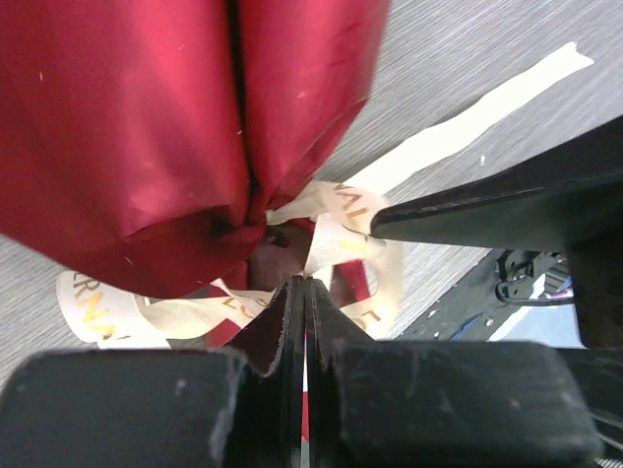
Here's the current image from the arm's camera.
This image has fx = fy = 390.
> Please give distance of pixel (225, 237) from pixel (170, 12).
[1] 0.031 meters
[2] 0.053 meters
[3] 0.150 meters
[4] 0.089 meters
4
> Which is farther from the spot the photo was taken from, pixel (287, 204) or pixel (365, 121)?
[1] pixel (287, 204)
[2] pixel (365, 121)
2
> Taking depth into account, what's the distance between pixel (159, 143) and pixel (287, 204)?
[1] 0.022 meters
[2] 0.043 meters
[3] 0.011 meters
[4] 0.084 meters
4
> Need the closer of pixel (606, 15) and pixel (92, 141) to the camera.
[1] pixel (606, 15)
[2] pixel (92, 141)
2
